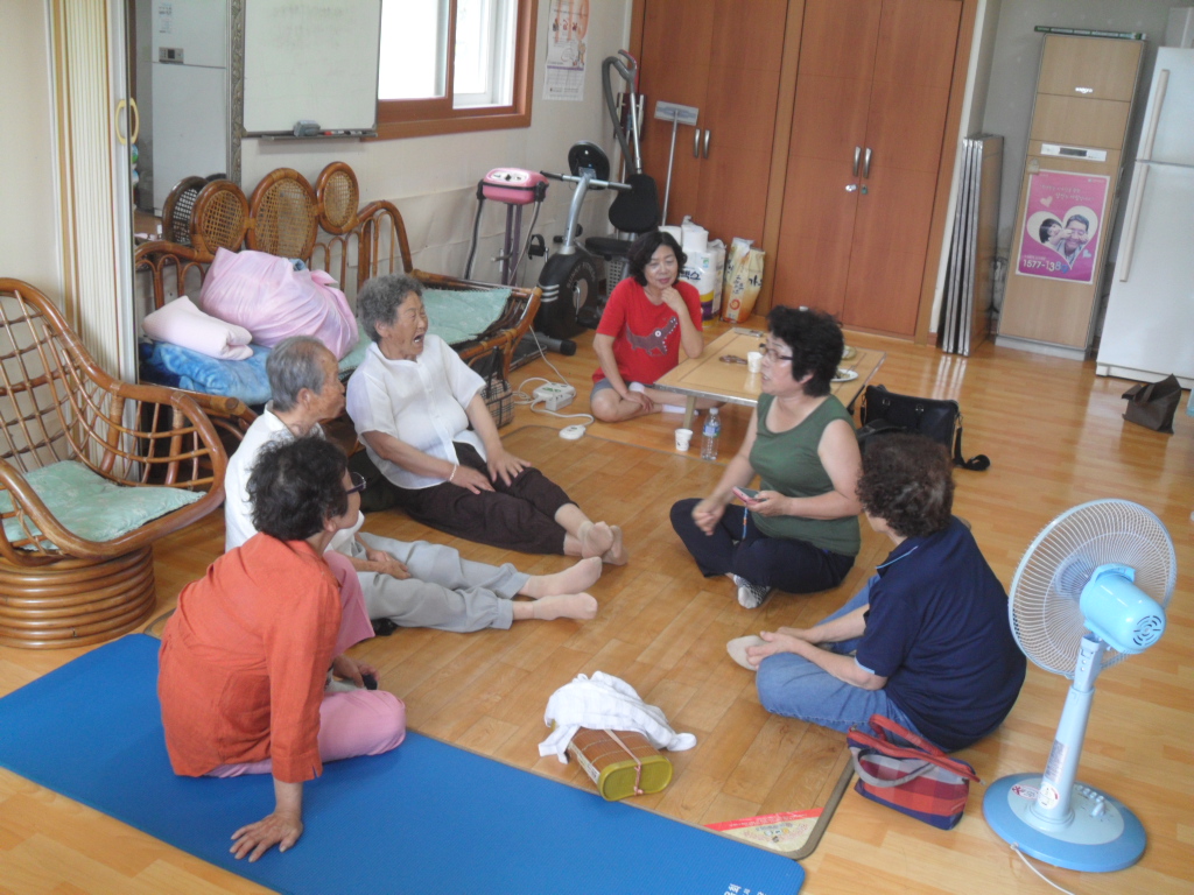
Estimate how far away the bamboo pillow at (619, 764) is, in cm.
272.5
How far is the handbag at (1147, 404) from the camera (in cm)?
577.9
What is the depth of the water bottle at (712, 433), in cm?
478.7
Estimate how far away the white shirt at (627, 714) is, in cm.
284.7
